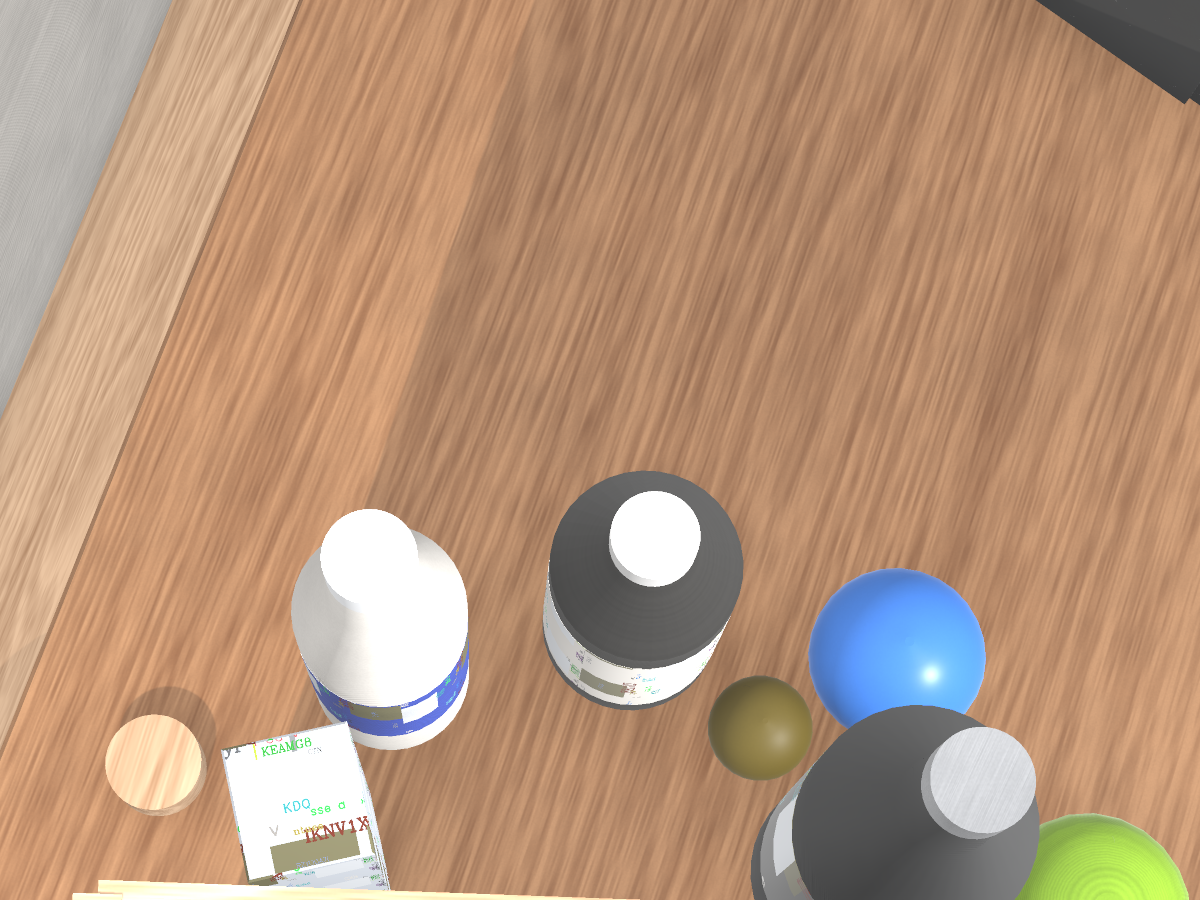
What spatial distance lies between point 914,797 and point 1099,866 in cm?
22.4

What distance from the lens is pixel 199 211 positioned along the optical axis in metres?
1.993

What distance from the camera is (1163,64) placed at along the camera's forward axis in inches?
45.68

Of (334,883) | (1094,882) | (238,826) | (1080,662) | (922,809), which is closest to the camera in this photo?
(922,809)

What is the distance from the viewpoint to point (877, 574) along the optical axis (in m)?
1.078

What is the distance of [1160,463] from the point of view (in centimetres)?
114.2

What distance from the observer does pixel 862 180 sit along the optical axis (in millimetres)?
1164

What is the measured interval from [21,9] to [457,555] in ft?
2.261

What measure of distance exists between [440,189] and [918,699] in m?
0.286

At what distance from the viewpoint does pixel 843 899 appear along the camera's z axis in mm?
908

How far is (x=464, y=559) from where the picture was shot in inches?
44.16

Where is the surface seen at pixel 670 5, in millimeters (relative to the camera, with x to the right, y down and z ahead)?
(29, -183, 1179)

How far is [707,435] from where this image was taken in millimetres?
1137

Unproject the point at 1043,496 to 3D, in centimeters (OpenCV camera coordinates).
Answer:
(17.6, 1.8, 113.7)

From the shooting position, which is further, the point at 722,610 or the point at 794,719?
the point at 794,719

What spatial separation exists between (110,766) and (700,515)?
0.254m

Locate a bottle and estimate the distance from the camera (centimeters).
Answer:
[639, 588], 96.9 centimeters

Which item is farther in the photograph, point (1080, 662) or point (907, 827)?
point (1080, 662)
